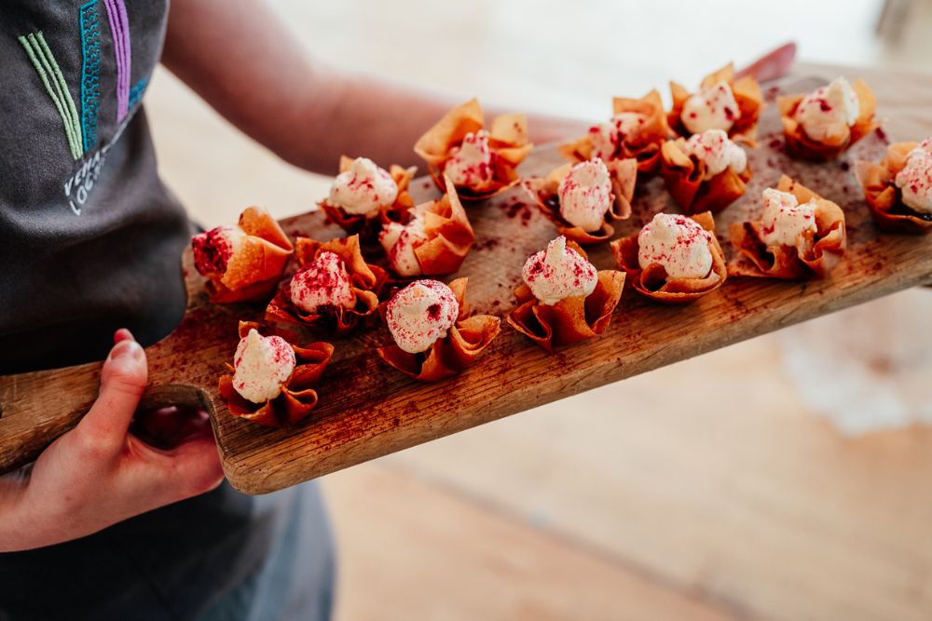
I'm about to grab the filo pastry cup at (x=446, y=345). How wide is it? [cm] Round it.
5 cm
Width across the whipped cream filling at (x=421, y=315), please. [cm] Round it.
3 cm
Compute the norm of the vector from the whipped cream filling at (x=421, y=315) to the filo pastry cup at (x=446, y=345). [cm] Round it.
2 cm
